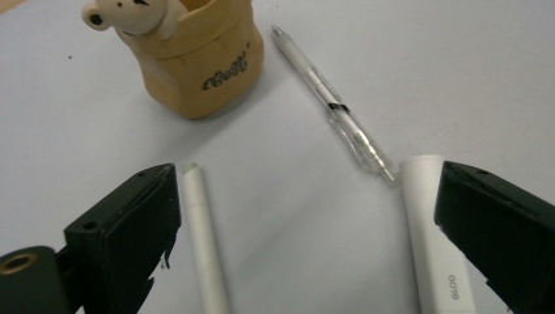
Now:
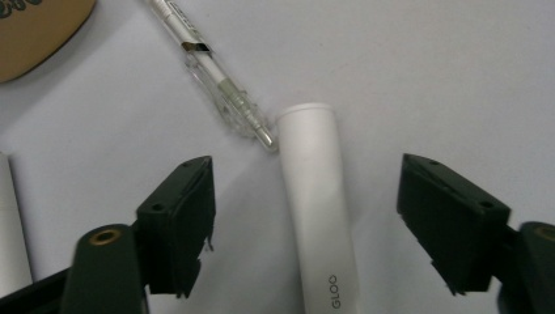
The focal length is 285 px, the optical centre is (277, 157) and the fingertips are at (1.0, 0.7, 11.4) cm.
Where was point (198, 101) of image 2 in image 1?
[335, 144]
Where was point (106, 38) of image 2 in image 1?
[267, 94]
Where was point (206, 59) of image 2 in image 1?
[345, 116]
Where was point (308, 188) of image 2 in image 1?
[429, 213]
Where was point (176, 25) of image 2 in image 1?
[323, 91]
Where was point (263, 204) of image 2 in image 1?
[385, 223]
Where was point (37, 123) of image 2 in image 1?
[218, 147]
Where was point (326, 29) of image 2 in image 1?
[428, 102]
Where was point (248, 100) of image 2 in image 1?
[376, 147]
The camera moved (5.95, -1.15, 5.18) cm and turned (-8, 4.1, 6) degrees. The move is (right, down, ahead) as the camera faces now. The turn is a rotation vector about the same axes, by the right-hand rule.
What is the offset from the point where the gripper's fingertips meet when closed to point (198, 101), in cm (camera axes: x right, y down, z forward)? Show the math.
Match in image 1: (335, 144)
Lens distortion: small
Corrected for the turn = (335, 144) rotated by (8, -4.1, -6) degrees = (311, 99)
Disparity in x = 311 - 198 = 113 px
Pixels from centre = 311 - 277 = 34 px
Depth = (focal length * move right - pixels from centre * move ahead) / disparity = (285 * 5.95 - 34 * 5.18) / 113 = (1695.75 - 176.12) / 113 = 1519.63 / 113 = 13.4 cm
Right of the camera = (x - centre x) * depth / focal length = (198 - 277) * 13.4 / 285 = -3.7 cm
Down from the camera = (y - centre y) * depth / focal length = (101 - 157) * 13.4 / 285 = -2.6 cm
From the fingertips = (right, down, depth) - fingertips = (-3.7, -2.6, 13.4) - (1.0, 0.7, 11.4) = (-4.7, -3.3, 2.0) cm
Between the fingers? no
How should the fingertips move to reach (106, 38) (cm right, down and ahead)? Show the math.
Match in image 1: (267, 94)
Lens distortion: small
Corrected for the turn = (267, 94) rotated by (8, -4.1, -6) degrees = (237, 53)
Disparity in x = 237 - 106 = 131 px
Pixels from centre = 237 - 277 = -40 px
Depth = (focal length * move right - pixels from centre * move ahead) / disparity = (285 * 5.95 - (-40) * 5.18) / 131 = (1695.75 - (-207.2)) / 131 = 1902.95 / 131 = 14.5 cm
Right of the camera ~ -8.8 cm
Down from the camera ~ -6.2 cm
From the fingertips = (right, down, depth) - fingertips = (-8.8, -6.2, 14.5) - (1.0, 0.7, 11.4) = (-9.8, -6.9, 3.1) cm
Between the fingers? no
